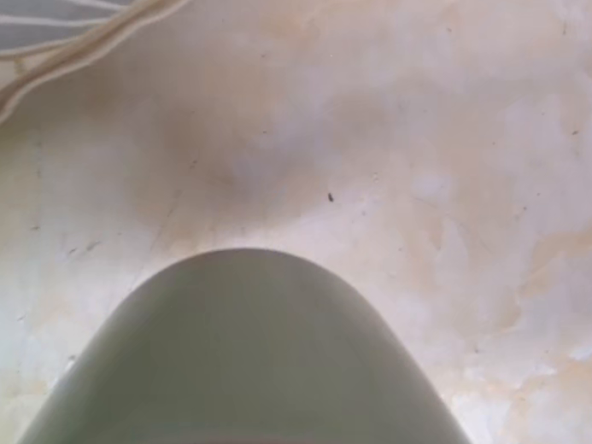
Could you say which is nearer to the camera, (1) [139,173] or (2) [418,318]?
(1) [139,173]

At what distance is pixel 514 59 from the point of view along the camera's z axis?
26.2 cm

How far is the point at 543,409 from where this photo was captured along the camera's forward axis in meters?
0.269

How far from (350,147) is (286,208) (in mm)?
38

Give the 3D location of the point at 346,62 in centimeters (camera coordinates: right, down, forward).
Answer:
(2.1, -6.6, 25.1)

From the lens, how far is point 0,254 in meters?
0.232

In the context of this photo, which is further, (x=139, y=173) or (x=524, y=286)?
(x=524, y=286)

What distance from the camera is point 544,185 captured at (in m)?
0.266

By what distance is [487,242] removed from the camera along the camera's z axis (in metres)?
0.263

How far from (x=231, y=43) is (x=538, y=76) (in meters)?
0.137

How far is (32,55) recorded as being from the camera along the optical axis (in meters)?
0.144

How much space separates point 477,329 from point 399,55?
4.58 inches

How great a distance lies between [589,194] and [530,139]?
0.114ft

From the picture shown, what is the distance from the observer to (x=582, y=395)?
27.1cm

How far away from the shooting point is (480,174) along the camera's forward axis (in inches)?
10.30

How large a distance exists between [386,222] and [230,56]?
0.314 ft

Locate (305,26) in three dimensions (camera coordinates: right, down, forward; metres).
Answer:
(0.003, -0.081, 0.248)

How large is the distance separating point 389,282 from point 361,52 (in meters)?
0.094

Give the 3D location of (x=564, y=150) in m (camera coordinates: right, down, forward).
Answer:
(0.117, -0.031, 0.267)

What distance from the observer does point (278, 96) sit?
24.7 centimetres
